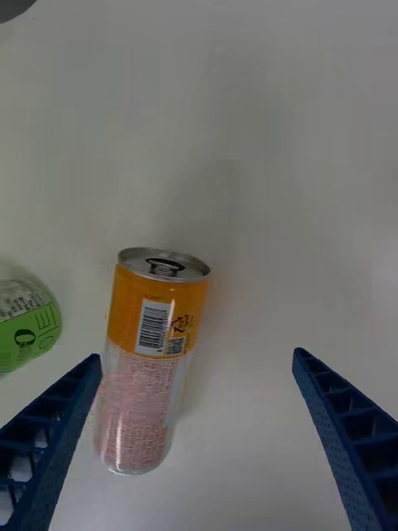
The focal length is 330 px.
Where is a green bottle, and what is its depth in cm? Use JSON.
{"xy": [23, 325], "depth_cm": 21.7}
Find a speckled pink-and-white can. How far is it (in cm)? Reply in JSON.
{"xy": [149, 365], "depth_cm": 16.9}
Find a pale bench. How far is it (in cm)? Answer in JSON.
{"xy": [274, 167], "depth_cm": 17.6}
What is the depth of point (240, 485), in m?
0.227
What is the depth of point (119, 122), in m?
0.201
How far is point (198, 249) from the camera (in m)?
0.201
